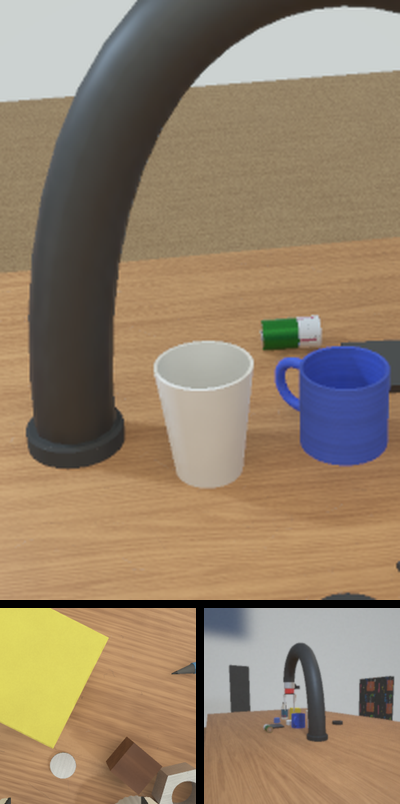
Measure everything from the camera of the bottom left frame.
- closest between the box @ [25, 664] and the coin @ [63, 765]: The box.
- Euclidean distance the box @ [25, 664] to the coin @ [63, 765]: 114 mm.
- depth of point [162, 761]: 223 mm.
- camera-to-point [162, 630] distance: 218 mm.
